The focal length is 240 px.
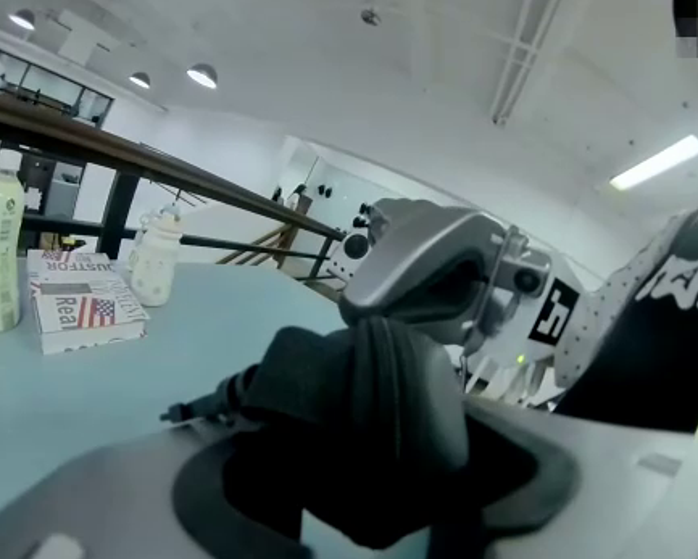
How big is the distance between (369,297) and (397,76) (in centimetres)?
450.0

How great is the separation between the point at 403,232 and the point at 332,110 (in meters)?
4.465

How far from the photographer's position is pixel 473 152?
2938 millimetres

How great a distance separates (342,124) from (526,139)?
284.1 centimetres

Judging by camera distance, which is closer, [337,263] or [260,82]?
[337,263]

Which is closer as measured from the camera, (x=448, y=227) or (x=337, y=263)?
(x=448, y=227)

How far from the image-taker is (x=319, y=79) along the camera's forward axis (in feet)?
11.631

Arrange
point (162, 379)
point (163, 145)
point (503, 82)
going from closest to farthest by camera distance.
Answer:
point (162, 379) → point (503, 82) → point (163, 145)

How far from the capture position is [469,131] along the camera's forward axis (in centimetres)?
291.7

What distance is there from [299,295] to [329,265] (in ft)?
2.876

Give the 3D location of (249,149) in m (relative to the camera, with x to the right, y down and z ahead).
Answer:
(-2.021, -2.566, 4.356)

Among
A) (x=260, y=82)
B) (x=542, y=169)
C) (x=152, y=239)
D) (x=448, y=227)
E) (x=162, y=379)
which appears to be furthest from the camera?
(x=260, y=82)

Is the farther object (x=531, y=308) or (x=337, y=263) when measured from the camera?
(x=337, y=263)

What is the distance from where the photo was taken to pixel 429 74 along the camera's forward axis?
2.732m

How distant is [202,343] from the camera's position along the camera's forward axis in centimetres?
41.2

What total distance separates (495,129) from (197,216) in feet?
13.237

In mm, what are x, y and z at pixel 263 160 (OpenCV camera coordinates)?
(-1652, -2247, 4263)

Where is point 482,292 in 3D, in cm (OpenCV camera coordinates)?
(9.3, 0.9, 15.4)

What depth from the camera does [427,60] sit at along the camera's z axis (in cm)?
248.4

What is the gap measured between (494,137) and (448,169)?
2.776 feet

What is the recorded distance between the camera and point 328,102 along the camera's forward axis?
3590 millimetres

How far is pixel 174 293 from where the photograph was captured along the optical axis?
0.504 m

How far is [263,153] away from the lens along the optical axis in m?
4.247
